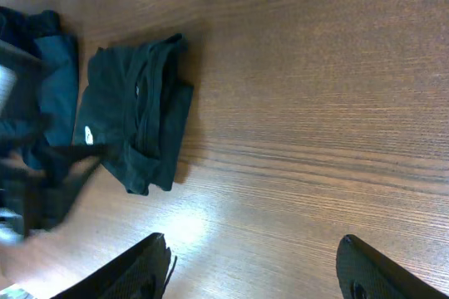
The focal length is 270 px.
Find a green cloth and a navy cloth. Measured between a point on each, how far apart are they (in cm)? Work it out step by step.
Green cloth: at (136, 96), depth ≈ 32.6 cm
Navy cloth: at (32, 32), depth ≈ 45.8 cm
Gap across the image ≈ 27.4 cm
Depth gap = 45.8 - 32.6 = 13.2 cm
Total distance = √(gap across the image² + depth gap²) = √(27.4² + 13.2²) = 30.4 cm
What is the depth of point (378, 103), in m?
0.228
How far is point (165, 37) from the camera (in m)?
0.337
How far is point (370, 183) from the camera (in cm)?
24.0
